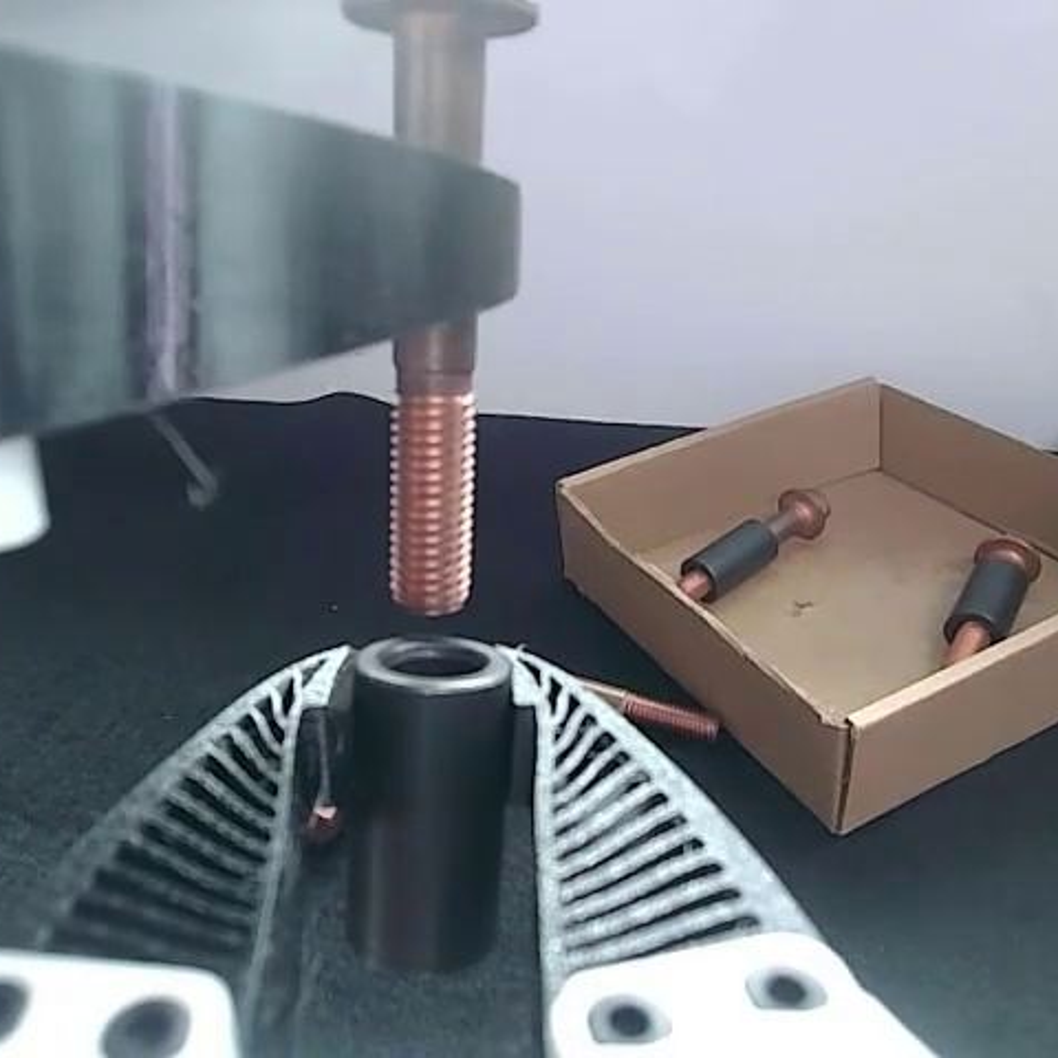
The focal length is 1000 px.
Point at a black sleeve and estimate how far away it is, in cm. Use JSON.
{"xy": [428, 805], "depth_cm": 11.9}
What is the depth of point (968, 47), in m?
0.369
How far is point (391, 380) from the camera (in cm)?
53.7
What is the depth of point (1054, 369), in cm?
40.5
